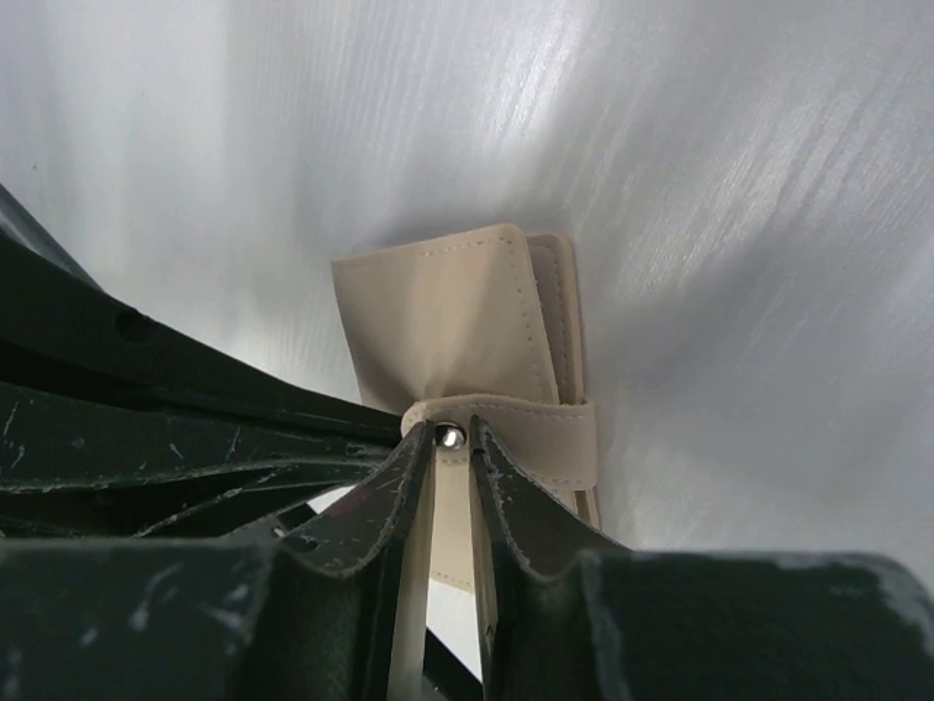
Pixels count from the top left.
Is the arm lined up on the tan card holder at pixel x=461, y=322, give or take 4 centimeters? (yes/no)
yes
